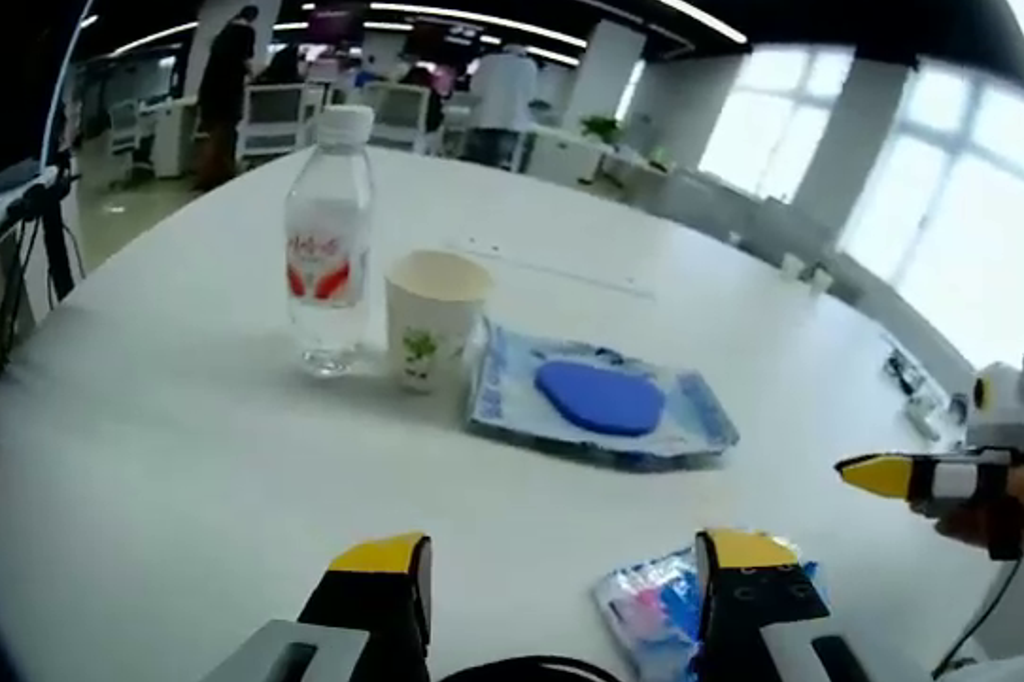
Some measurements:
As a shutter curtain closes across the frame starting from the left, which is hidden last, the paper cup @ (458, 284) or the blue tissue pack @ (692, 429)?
The blue tissue pack

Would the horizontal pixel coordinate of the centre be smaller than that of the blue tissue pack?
Yes

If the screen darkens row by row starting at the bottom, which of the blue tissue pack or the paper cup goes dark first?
The blue tissue pack

